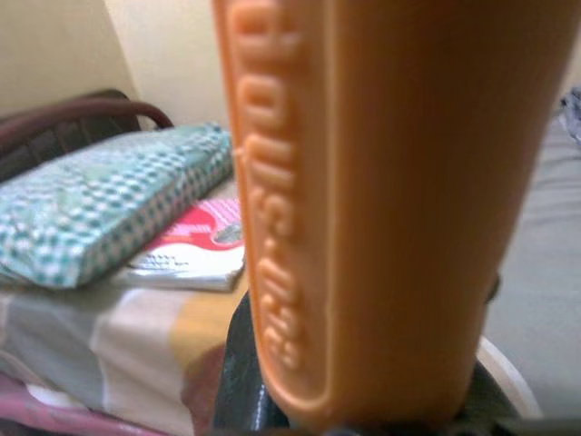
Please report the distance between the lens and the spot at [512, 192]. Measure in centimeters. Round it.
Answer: ~5 cm
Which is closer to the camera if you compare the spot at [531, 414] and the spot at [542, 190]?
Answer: the spot at [531, 414]
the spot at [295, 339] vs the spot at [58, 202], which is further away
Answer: the spot at [58, 202]
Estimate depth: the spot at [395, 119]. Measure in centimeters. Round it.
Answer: ~4 cm
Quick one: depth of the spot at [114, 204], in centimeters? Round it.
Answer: ~59 cm
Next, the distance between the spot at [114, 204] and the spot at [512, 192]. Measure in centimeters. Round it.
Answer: ~63 cm
